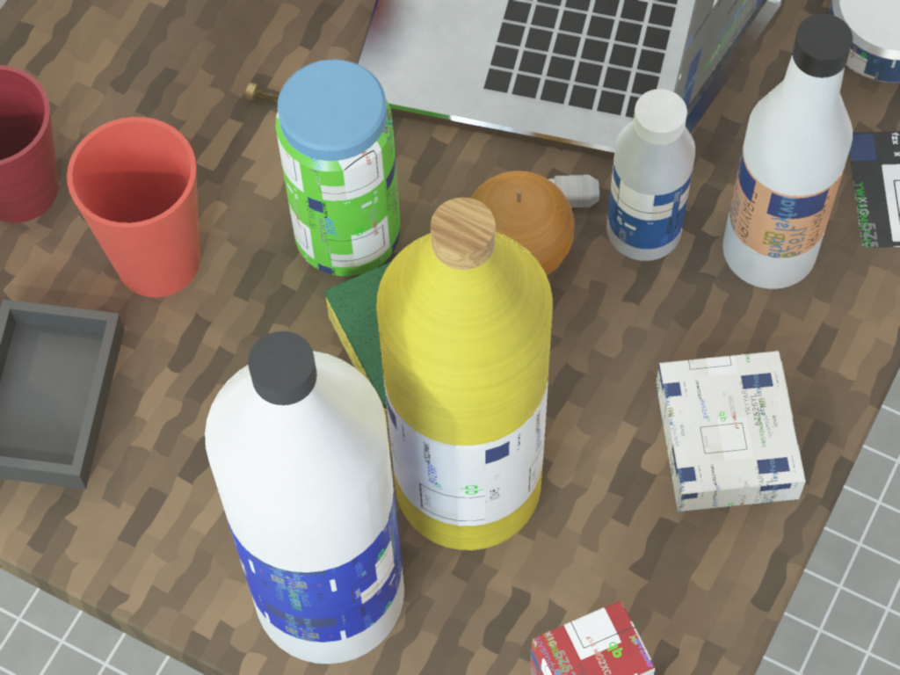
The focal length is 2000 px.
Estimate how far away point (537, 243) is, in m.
1.220
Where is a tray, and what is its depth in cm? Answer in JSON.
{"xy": [54, 389], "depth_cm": 123.7}
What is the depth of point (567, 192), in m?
1.281
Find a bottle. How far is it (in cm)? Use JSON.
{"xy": [792, 162], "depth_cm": 113.6}
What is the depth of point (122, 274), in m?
1.248
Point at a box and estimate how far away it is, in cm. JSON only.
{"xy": [729, 431], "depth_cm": 118.9}
